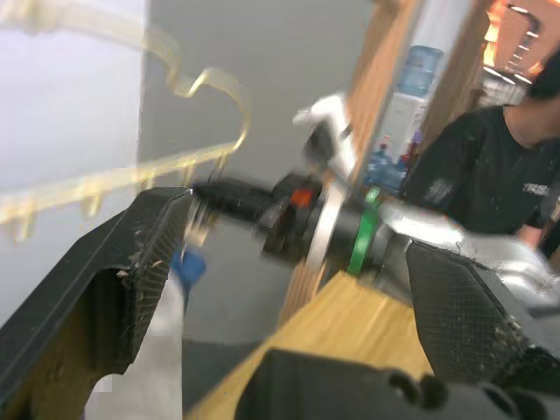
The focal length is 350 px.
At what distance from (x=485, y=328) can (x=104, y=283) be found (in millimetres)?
76

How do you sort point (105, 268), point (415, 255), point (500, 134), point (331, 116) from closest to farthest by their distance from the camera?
point (105, 268) → point (415, 255) → point (331, 116) → point (500, 134)

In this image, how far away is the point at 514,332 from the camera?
0.211 feet

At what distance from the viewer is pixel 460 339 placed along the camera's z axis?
3.06 inches

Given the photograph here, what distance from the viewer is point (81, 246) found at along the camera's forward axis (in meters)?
0.066

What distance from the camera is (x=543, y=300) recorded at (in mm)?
226

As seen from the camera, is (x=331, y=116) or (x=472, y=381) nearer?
(x=472, y=381)

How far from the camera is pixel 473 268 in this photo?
0.081 metres

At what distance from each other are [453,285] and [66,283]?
0.083 m

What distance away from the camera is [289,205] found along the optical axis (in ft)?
0.845

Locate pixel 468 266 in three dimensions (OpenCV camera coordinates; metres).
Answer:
(0.045, 0.013, 0.082)

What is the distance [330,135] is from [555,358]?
19.7cm

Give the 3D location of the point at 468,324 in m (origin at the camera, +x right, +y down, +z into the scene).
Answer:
(0.042, 0.025, 0.076)

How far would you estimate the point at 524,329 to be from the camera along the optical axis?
0.210ft

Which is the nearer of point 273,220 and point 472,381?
point 472,381

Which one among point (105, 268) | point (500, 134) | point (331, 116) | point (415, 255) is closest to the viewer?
point (105, 268)

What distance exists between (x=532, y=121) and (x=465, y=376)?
41.54 inches

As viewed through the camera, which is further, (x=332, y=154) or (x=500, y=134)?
(x=500, y=134)

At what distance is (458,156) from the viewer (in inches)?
36.92

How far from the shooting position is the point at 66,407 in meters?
0.061

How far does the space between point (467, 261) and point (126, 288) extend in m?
0.078

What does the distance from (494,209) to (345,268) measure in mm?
896

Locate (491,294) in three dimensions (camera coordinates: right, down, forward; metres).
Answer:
(0.045, 0.017, 0.072)
